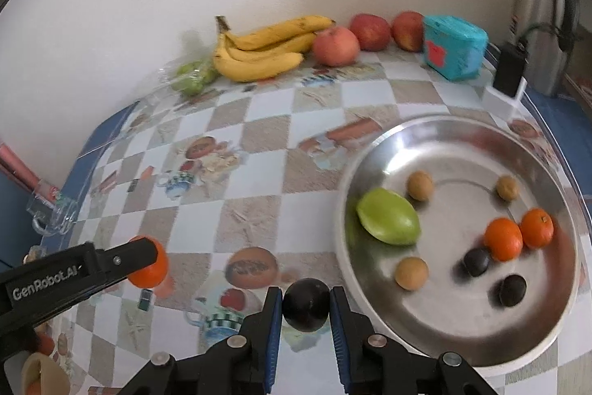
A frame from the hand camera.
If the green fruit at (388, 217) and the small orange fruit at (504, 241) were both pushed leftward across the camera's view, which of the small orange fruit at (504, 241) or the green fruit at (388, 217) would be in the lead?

the green fruit

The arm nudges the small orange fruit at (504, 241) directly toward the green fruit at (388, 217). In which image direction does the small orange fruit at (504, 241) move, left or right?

left

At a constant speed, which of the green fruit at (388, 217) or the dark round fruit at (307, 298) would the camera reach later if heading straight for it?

the green fruit

